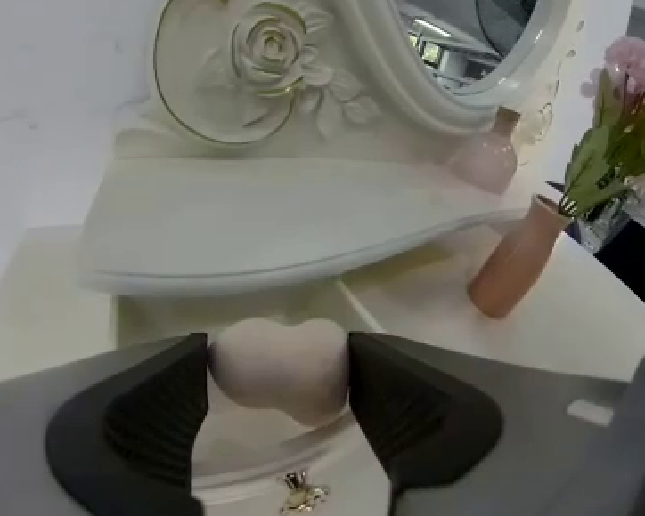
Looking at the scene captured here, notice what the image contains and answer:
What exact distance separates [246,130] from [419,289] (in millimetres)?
239

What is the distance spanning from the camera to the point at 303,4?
0.15m

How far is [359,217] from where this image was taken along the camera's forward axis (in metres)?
0.20

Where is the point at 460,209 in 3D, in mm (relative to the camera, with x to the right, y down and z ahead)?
(140, -46, 261)

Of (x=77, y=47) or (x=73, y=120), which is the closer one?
(x=77, y=47)

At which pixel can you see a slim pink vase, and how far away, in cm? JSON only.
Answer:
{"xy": [514, 266], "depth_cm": 26.0}

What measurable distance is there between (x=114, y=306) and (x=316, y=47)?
23.5 cm

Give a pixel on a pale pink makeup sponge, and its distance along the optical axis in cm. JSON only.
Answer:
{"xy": [278, 379], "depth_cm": 8.7}

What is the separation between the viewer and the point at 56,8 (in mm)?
83

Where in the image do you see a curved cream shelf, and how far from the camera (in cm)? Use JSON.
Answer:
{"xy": [289, 232], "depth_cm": 16.3}

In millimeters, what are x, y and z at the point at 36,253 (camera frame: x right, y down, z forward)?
(-269, 8, 173)

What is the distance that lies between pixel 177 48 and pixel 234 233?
5.35 inches

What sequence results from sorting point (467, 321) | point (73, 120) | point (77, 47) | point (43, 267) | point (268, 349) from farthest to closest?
point (467, 321), point (43, 267), point (73, 120), point (77, 47), point (268, 349)

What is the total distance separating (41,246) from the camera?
18.0 cm

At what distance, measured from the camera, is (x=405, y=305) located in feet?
0.90

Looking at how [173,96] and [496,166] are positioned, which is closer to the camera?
[173,96]

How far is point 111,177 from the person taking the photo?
0.513 ft

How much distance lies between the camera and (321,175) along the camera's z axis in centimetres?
23.4

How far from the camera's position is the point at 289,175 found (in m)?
0.22

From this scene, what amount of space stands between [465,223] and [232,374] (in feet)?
0.80
